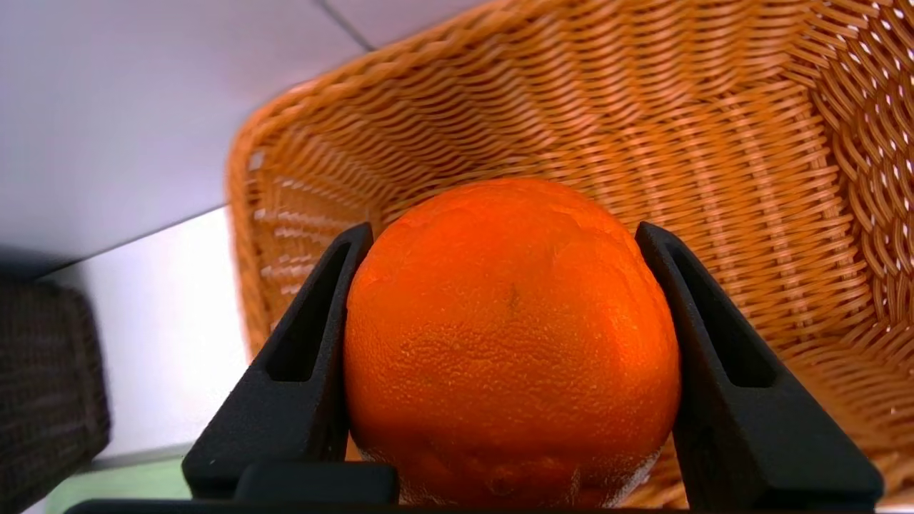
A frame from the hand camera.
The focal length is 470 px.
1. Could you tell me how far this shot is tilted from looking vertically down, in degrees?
20
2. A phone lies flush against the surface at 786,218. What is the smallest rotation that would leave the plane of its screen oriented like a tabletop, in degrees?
1
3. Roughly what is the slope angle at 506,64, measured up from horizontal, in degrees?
75
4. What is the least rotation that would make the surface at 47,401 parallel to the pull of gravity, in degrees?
19
